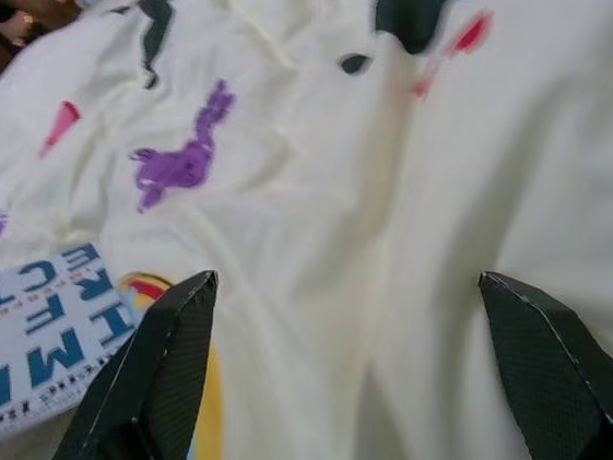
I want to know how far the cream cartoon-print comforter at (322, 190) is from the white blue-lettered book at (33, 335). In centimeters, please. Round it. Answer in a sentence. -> The segment joining the cream cartoon-print comforter at (322, 190) and the white blue-lettered book at (33, 335) has a length of 22 centimeters.
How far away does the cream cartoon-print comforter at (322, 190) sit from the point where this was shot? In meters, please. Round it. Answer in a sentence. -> Measured from the camera, the cream cartoon-print comforter at (322, 190) is 0.19 meters away.
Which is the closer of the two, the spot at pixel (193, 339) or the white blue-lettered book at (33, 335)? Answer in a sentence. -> Between the spot at pixel (193, 339) and the white blue-lettered book at (33, 335), the one that comes first in depth is the spot at pixel (193, 339).
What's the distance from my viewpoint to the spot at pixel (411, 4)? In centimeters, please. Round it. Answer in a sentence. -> The spot at pixel (411, 4) is at a depth of 22 centimeters.
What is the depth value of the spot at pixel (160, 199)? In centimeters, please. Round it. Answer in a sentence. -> The spot at pixel (160, 199) lies at roughly 28 centimeters from the camera.
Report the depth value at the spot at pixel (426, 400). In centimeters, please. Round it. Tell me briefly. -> The depth of the spot at pixel (426, 400) is 11 centimeters.
